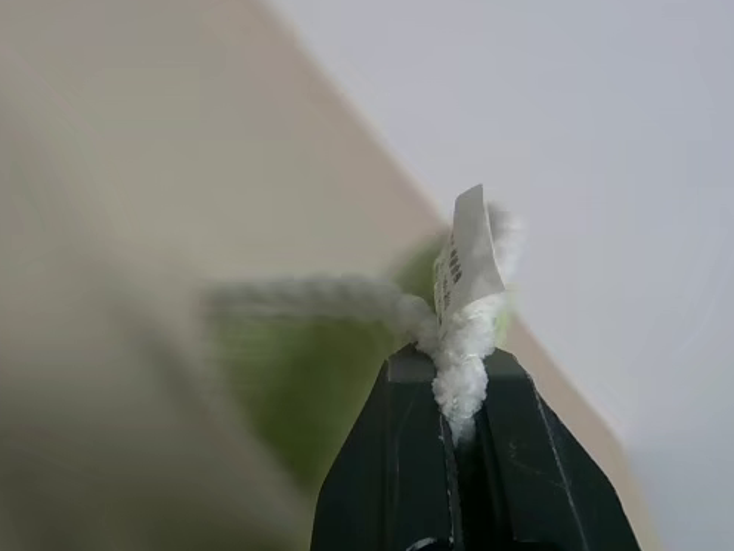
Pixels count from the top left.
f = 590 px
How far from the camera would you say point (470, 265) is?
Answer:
About 7.9 cm
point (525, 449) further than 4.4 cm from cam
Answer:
Yep
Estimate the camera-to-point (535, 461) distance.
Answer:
About 6.3 cm
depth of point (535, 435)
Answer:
About 6.5 cm
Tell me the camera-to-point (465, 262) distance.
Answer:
About 8.0 cm
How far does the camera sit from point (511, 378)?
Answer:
About 7.3 cm
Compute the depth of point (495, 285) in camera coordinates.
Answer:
About 7.5 cm
